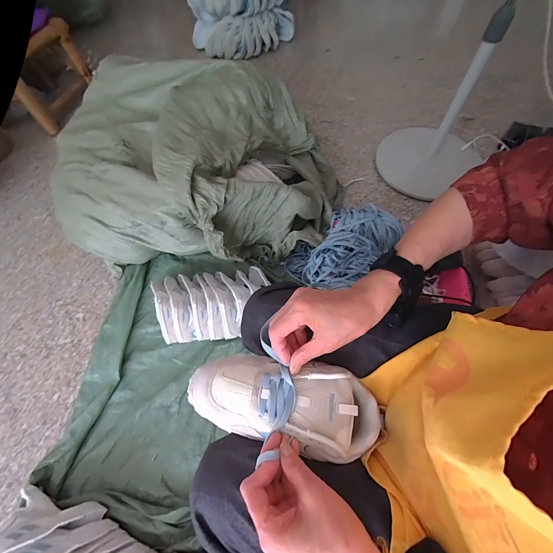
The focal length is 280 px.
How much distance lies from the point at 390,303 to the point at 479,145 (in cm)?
139.5

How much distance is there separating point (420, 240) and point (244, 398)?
10.89 inches

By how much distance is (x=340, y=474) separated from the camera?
1.119 ft

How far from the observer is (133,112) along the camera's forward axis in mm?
868

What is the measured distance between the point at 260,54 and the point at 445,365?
1735mm

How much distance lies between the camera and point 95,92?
852 millimetres

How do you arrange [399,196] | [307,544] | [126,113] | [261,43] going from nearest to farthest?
[307,544] < [126,113] < [399,196] < [261,43]

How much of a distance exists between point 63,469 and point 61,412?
5.54 inches

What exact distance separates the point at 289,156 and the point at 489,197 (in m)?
0.772

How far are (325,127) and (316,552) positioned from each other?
143.8 cm

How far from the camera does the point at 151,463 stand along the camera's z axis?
68.2 cm

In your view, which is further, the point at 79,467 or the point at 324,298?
the point at 79,467

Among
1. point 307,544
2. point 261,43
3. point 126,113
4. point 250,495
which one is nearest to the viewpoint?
point 307,544

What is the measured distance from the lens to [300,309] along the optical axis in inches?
12.10

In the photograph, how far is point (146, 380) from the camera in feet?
2.541

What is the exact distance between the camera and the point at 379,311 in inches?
12.52

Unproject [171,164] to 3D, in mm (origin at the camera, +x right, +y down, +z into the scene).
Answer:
(-250, -266, 672)

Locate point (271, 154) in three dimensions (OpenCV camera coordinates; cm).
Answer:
(-1.6, -41.3, 95.9)

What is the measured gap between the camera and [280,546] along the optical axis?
0.235 metres

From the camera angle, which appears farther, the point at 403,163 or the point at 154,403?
the point at 403,163

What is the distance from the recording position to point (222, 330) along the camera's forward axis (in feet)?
2.394

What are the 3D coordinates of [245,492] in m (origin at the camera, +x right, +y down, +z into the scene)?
(-0.029, 0.205, 0.268)
